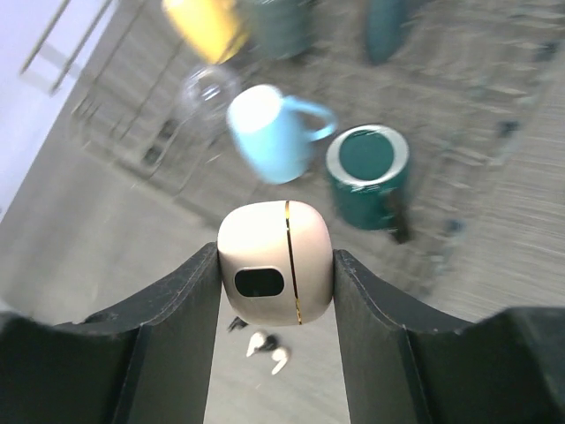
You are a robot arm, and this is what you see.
> What is the distance between the camera and the spot at <34, 181>?
A: 141.2 in B: 47.1 in C: 27.2 in D: 81.5 in
C
> What is the distance between the camera and the spot at <510, 64>?
A: 9.2 in B: 16.2 in
B
> What is the distance between the camera and the spot at <80, 68>?
A: 3.4 in B: 14.4 in C: 7.1 in D: 29.5 in
D
> What is the distance between the camera and the spot at <237, 346>?
A: 17.7 in B: 36.3 in
A
> What is the distance between the camera and the spot at <248, 302>?
A: 8.7 in B: 5.2 in C: 3.1 in D: 1.9 in
B
> What is the distance between the camera and the spot at <192, 28>?
A: 9.8 in B: 19.4 in
B
> What depth does the camera see the spot at <83, 108> at?
A: 27.6 in B: 51.4 in
A
